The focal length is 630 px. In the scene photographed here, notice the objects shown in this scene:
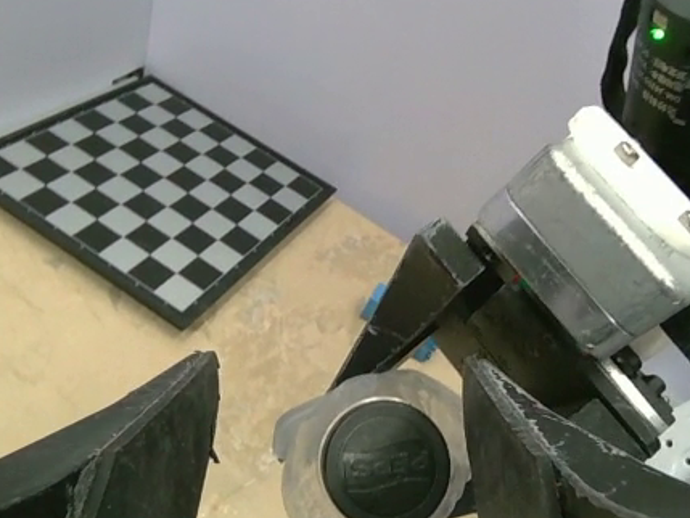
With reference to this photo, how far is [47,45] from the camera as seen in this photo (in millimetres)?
774

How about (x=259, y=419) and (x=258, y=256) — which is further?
(x=258, y=256)

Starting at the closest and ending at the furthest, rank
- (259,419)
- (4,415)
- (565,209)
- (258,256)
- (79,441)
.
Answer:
(79,441), (565,209), (4,415), (259,419), (258,256)

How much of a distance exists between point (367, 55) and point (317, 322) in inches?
12.99

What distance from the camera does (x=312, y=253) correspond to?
2.533 feet

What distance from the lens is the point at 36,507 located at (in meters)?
0.068

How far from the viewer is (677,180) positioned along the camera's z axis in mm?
199

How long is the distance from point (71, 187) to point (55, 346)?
0.198 metres

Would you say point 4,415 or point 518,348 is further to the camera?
point 4,415

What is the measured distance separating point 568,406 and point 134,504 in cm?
13.1

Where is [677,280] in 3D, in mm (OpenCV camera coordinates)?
(63, 4, 115)

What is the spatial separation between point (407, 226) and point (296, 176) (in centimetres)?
16.3

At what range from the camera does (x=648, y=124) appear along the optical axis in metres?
0.193

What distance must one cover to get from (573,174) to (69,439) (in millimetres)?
100

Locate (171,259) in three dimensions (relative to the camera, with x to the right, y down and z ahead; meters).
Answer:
(-0.183, 0.001, 0.670)

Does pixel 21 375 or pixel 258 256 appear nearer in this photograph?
pixel 21 375

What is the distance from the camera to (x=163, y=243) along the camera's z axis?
0.681 meters

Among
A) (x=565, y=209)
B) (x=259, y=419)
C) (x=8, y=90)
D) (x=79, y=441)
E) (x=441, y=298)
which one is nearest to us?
(x=79, y=441)

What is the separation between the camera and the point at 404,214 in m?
0.846

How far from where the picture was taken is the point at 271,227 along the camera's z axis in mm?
753

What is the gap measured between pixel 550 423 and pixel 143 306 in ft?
1.941

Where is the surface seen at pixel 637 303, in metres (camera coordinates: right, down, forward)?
(0.057, 0.009, 0.118)

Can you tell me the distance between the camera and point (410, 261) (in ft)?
0.624
